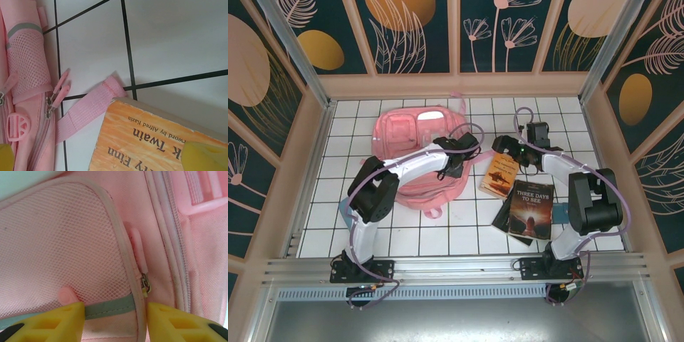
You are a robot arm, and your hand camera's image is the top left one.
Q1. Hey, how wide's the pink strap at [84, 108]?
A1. 2.9cm

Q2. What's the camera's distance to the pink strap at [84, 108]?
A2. 20.0cm

